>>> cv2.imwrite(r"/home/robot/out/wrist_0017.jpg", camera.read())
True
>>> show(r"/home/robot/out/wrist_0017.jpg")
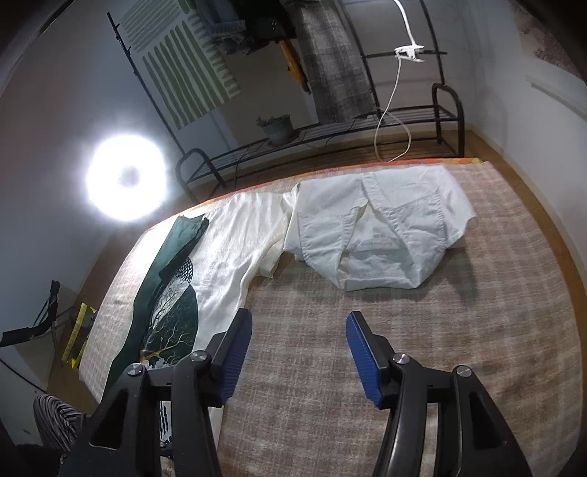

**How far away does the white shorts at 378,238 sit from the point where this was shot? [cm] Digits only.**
27.2

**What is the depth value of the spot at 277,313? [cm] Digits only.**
29.3

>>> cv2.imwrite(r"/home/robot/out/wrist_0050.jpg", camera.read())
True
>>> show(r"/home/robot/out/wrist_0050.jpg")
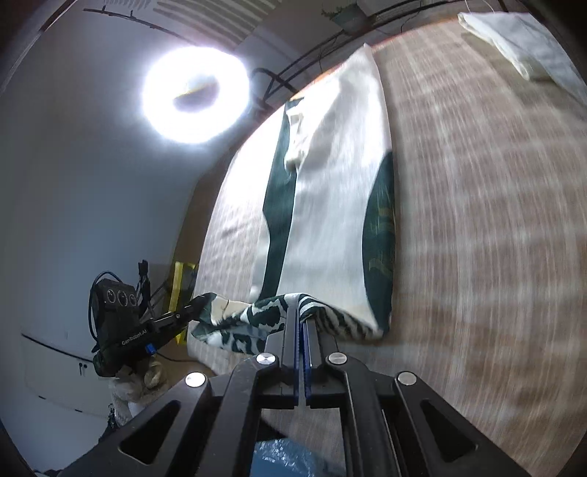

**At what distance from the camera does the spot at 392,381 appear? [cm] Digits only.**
6.7

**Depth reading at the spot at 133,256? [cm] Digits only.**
211.2

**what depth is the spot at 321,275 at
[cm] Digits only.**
19.6

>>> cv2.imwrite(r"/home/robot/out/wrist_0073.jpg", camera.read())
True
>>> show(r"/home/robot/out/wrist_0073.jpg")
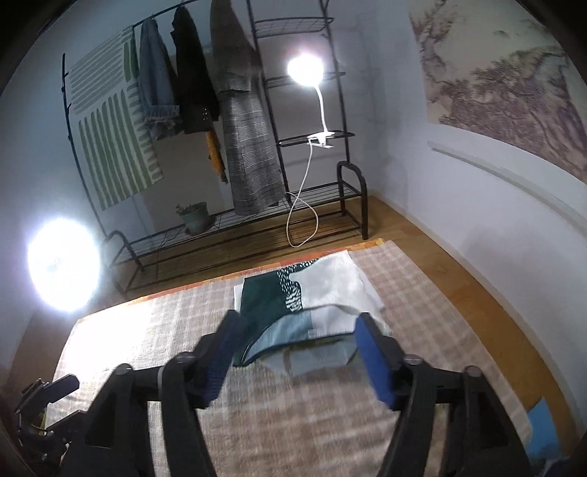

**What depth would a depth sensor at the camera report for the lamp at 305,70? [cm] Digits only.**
56.9

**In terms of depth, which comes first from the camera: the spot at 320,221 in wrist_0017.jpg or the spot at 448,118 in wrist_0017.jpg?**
spot at 320,221 in wrist_0017.jpg

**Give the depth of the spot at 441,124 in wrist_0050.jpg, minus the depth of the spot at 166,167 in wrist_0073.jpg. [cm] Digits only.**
-104.6

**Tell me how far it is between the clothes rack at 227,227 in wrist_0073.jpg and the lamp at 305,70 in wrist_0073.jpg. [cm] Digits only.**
78.5

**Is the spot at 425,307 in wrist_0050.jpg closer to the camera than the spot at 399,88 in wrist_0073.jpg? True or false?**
true

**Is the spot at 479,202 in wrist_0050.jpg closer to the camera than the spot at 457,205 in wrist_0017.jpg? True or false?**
true

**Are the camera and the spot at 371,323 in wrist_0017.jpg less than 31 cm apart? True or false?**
true

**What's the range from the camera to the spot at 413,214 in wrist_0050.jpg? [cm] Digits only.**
15.0

